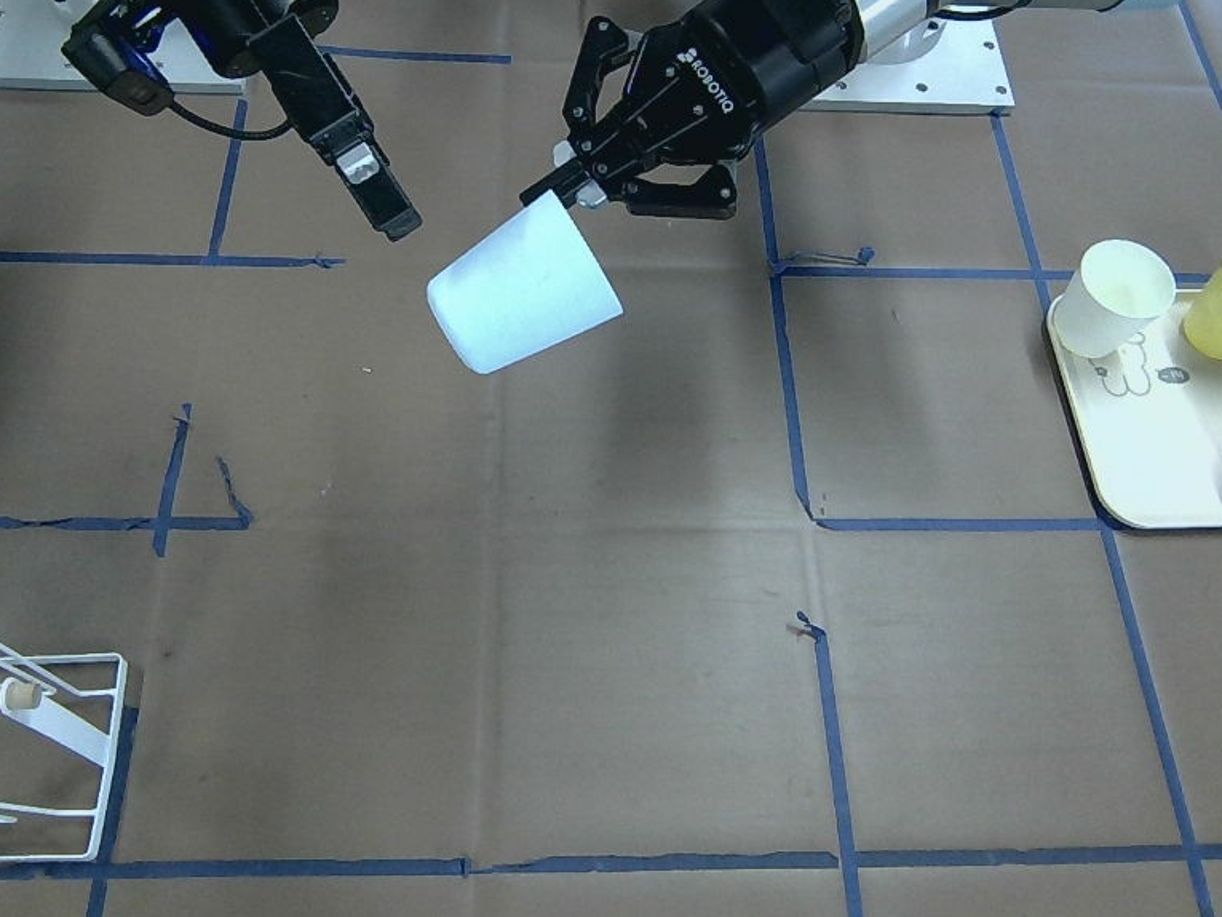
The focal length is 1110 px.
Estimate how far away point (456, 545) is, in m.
0.840
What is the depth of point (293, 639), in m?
0.803
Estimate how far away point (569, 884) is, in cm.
72.8
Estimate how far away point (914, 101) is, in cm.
108.4
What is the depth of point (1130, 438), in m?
0.910
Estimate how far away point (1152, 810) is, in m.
0.769
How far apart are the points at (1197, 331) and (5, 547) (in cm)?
97.4
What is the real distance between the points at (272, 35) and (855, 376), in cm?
58.2
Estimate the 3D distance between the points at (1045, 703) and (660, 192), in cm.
49.9
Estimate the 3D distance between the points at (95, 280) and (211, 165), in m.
0.148
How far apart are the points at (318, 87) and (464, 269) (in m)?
0.115
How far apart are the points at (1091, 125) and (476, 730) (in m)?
0.812
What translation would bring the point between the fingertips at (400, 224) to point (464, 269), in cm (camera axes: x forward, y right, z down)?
-2.4, 3.7, 2.6
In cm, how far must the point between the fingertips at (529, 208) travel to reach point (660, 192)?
7.2
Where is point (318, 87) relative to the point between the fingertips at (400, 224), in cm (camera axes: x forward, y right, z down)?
-7.9, -2.5, -5.4
